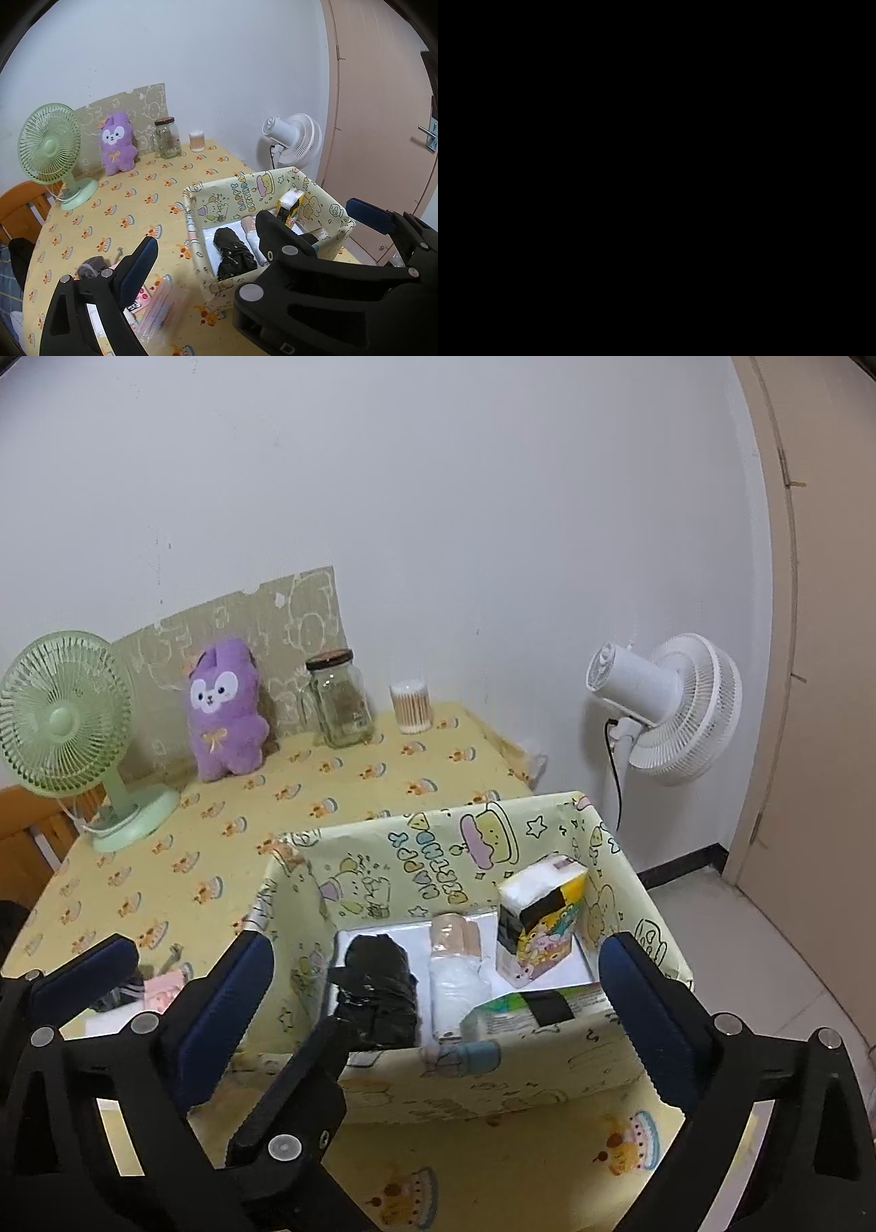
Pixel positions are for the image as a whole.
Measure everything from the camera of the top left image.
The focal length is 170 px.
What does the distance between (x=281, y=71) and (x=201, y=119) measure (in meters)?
0.518

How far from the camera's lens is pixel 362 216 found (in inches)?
4.38

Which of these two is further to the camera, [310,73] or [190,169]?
[310,73]

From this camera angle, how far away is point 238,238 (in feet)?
0.825

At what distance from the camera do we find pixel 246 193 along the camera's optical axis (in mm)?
269

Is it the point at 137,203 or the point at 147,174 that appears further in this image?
the point at 147,174

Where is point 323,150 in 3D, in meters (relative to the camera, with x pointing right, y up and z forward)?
(0.774, 0.312, 1.085)

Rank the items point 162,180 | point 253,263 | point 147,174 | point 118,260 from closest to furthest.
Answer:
point 253,263, point 118,260, point 162,180, point 147,174

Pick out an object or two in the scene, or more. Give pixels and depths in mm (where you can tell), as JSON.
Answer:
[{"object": "purple plush", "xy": [118, 147], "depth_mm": 487}, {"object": "clear plastic pack", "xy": [164, 307]}, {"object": "green desk fan", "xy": [52, 154]}]

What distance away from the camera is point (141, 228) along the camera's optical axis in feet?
1.017

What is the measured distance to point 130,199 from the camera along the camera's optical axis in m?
0.393

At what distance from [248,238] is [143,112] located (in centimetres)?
59.5

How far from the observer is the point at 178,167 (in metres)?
0.516

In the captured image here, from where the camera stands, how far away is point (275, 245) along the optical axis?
7.7 cm

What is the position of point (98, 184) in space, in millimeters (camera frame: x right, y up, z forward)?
(-431, 26, 478)

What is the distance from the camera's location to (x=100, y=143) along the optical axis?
1.736ft

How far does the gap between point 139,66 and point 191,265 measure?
67.1 centimetres

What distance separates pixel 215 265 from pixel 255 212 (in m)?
0.116
